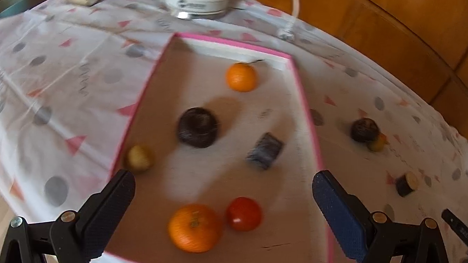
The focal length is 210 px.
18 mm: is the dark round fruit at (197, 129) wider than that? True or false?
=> true
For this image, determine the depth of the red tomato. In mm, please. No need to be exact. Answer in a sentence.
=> The camera is 151 mm from the red tomato.
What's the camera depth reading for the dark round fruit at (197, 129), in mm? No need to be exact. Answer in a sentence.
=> The camera is 199 mm from the dark round fruit at (197, 129).
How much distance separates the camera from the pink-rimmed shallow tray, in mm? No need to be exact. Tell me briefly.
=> Somewhere near 160 mm.
